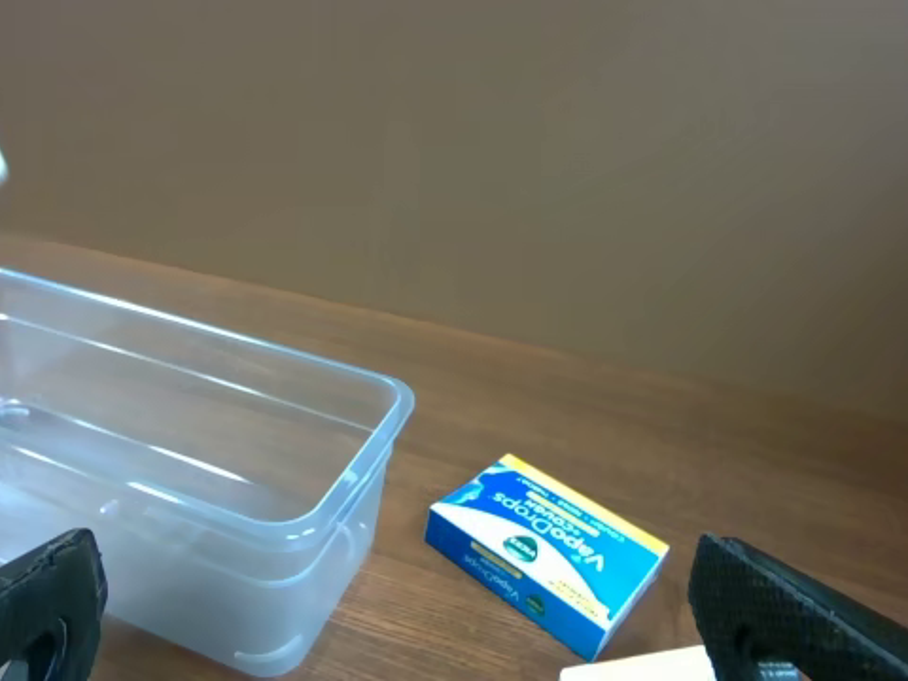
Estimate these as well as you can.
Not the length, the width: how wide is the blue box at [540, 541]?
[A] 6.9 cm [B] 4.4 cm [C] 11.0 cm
[C]
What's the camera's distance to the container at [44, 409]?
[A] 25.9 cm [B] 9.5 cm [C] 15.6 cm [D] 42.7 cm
[D]
